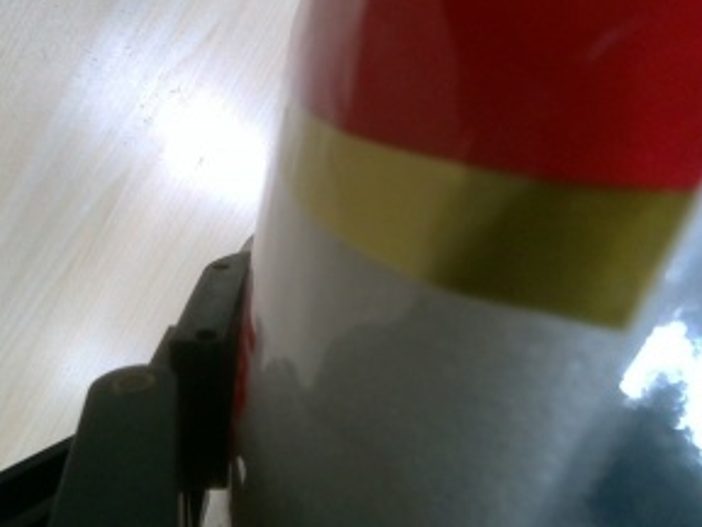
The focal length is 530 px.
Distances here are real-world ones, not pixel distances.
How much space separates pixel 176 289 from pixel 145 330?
3.2 cm

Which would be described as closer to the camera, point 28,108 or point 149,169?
point 28,108

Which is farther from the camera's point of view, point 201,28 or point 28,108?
point 201,28

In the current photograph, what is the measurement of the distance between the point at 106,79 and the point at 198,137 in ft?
0.285

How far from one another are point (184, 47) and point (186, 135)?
5.1 centimetres

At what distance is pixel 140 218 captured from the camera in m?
0.287

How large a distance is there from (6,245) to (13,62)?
0.081m

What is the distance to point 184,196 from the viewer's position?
0.314m

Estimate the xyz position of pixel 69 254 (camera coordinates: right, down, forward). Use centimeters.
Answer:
(-14.0, -0.4, 25.2)

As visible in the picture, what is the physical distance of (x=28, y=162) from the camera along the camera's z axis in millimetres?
201

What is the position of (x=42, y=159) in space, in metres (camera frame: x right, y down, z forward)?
(-0.128, -0.043, 0.207)

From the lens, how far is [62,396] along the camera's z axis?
0.937 ft

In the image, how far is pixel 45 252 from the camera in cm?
23.6

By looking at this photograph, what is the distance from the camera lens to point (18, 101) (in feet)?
0.593

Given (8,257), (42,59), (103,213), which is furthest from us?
(103,213)

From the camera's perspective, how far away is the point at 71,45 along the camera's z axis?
190 millimetres

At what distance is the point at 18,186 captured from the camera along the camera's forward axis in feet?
0.666

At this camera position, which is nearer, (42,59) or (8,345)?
(42,59)

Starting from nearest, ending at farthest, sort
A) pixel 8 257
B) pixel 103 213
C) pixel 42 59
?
pixel 42 59 → pixel 8 257 → pixel 103 213

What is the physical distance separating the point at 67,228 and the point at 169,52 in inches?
3.83

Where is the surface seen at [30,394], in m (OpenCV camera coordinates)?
(-0.175, 0.071, 0.274)

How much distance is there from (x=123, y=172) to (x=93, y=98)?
0.049 meters

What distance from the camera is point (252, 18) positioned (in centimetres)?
29.3
